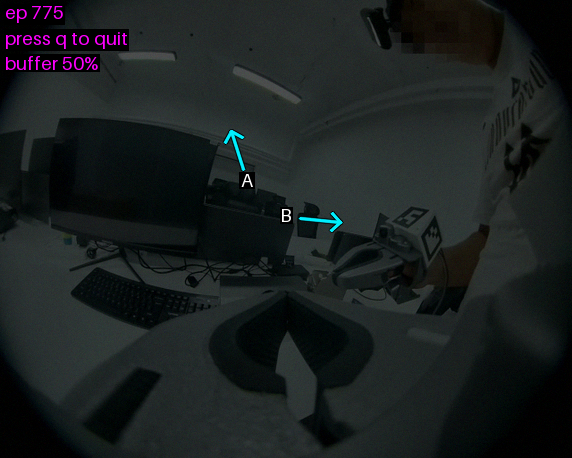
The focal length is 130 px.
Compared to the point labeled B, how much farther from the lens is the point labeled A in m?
That's about 0.40 m.
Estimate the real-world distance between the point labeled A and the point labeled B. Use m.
Close to 2.99 m.
